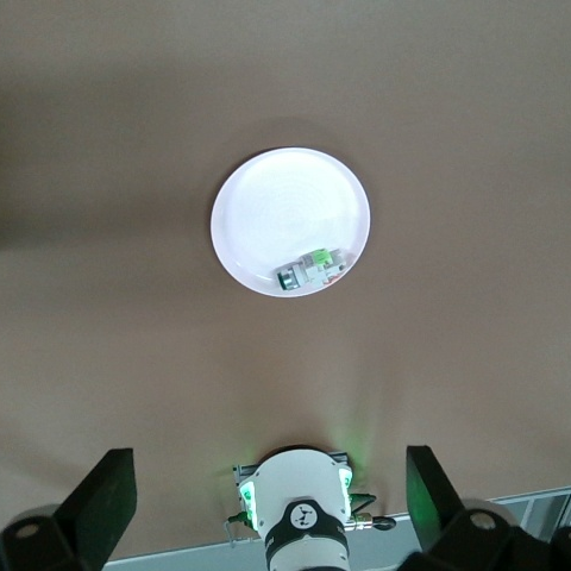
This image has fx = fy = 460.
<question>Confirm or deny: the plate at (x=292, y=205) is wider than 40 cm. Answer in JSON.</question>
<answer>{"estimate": false}</answer>
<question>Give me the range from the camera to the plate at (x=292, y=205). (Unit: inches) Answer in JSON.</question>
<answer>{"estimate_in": 20.9}</answer>
